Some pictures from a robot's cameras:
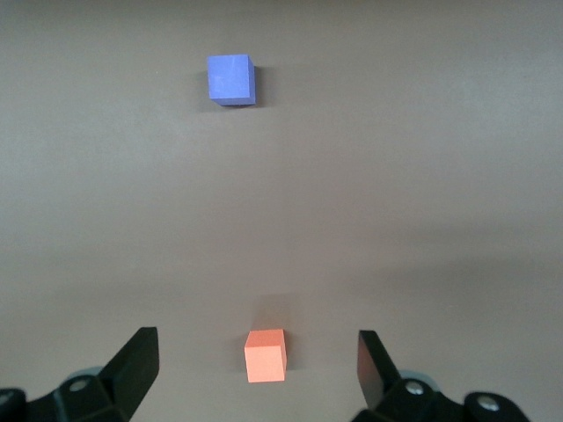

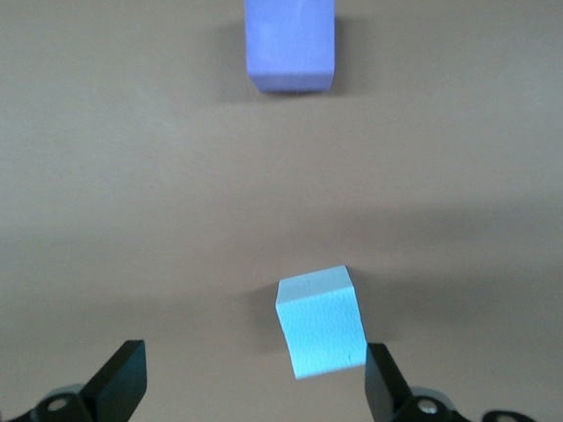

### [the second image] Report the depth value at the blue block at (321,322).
~10.9 in.

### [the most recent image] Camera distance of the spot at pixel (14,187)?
~13.2 in.

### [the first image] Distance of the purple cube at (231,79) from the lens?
~19.2 in.

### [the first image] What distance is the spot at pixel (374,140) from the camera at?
~21.6 in.

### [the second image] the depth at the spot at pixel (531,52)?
~11.8 in.

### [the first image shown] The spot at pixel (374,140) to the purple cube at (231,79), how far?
~9.6 in.

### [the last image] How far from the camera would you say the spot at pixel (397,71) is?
~12.1 in.

